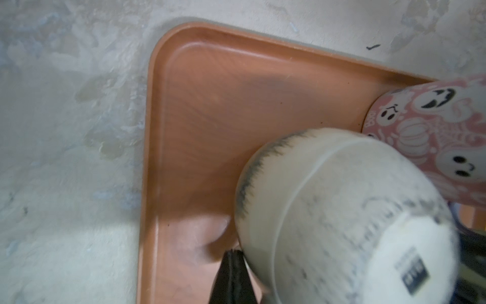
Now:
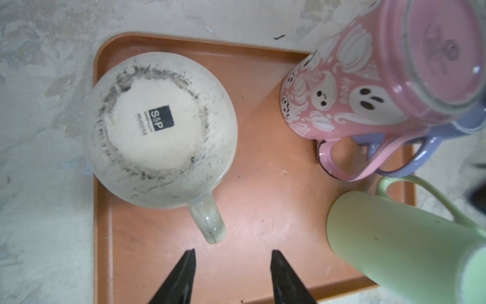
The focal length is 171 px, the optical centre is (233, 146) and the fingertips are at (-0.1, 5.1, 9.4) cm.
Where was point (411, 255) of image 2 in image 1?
out of view
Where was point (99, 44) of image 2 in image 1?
[153, 32]
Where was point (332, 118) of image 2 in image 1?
[468, 193]
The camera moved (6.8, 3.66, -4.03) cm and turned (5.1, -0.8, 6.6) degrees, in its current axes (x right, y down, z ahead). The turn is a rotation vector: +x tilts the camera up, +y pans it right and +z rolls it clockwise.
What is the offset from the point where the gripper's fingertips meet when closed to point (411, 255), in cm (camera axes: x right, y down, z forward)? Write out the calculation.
Same point in image 1: out of view, so can't triangulate
Estimated depth ~ 13.5 cm
Right of the camera ~ 14.2 cm
Down from the camera ~ 8.0 cm
Offset = (right, down, depth) - fingertips = (14.2, 8.0, 13.5) - (-0.1, 5.1, 9.4) = (14.3, 2.9, 4.1) cm
Would the fingertips close on that exact spot? no
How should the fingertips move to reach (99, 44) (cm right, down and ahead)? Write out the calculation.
Same point in image 1: (153, 32)
Lens distortion: small
With the camera's turn undone = (153, 32) rotated by (-5.1, 0.8, -6.6) degrees = (149, 62)
Disparity in x = 149 - 99 = 50 px
Pixels from centre = 149 - 233 = -84 px
Depth = (focal length * move right - pixels from centre * move ahead) / disparity = (171 * 6.8 - (-84) * (-4.03)) / 50 = (1162.8 - 338.52) / 50 = 824.28 / 50 = 16.5 cm
Right of the camera ~ -13.0 cm
Down from the camera ~ -9.3 cm
Offset = (right, down, depth) - fingertips = (-13.0, -9.3, 16.5) - (-0.1, 5.1, 9.4) = (-12.9, -14.4, 7.1) cm
Would the fingertips close on that exact spot? no
